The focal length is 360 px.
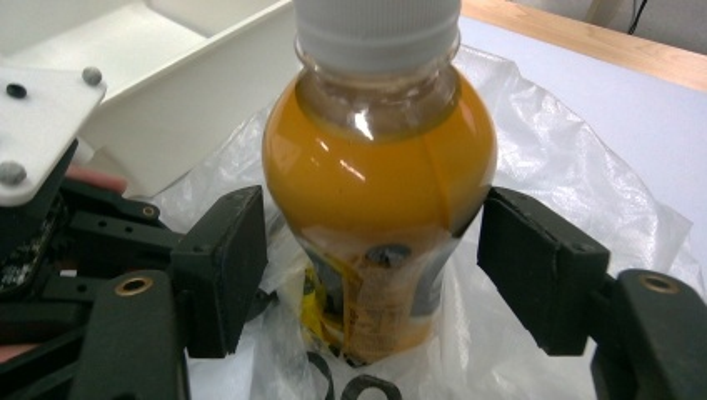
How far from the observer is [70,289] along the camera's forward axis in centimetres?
13.0

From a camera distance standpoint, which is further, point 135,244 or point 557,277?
point 135,244

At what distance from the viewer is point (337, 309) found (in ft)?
0.44

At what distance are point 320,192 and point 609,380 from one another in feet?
0.20

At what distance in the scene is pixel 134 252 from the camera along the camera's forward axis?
159 mm

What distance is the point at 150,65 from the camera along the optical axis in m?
0.34

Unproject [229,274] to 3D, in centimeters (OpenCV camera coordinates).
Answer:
(-2.6, 1.5, 7.5)

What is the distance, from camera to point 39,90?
4.21 inches

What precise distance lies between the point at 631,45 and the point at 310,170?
1.404 feet

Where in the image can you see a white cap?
(379, 34)

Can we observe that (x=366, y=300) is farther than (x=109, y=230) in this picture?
No

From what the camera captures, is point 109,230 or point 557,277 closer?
point 557,277

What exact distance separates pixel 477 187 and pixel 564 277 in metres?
0.03

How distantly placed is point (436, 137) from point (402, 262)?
3.8 cm

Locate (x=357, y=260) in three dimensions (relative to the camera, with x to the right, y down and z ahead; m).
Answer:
(0.001, 0.016, 0.093)

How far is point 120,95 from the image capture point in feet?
0.60

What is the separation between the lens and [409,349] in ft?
0.53

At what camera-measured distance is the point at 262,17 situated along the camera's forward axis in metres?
0.22
